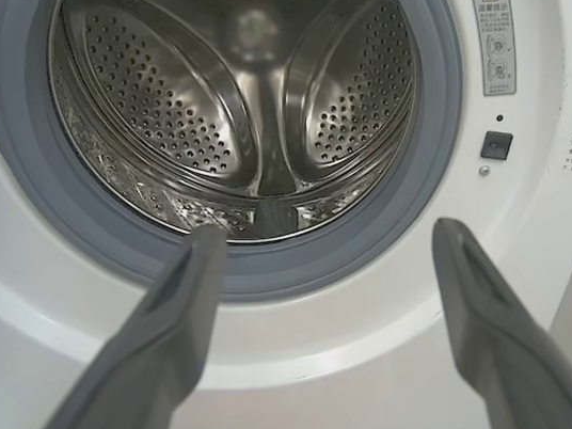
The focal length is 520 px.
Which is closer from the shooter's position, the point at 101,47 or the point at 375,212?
the point at 375,212

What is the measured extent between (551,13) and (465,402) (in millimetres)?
363

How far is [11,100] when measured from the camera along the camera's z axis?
375 mm

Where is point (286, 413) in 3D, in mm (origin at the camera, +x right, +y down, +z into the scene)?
(3, 185, 496)

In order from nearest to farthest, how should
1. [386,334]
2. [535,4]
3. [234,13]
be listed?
[535,4] → [386,334] → [234,13]

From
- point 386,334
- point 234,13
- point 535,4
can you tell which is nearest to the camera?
point 535,4

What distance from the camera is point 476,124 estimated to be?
384mm

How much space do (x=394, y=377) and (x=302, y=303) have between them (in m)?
0.111

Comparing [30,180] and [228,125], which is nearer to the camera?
[30,180]

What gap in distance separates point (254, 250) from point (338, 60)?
0.336 m

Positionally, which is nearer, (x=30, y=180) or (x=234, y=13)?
(x=30, y=180)

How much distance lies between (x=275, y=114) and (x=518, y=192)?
420mm

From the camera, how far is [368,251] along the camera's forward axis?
433 millimetres

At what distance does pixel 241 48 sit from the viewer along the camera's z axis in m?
0.712

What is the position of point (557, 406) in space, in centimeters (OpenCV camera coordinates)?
(3.3, 2.4, 6.1)

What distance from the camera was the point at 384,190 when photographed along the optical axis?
42.6 cm

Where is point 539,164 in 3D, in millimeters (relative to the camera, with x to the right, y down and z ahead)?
(199, -38, 387)

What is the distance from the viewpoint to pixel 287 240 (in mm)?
459

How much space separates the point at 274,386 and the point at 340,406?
2.64 inches

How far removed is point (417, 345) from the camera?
461mm

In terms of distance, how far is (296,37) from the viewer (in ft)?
2.249

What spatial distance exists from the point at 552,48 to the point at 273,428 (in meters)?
0.409

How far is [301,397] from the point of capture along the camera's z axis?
486mm
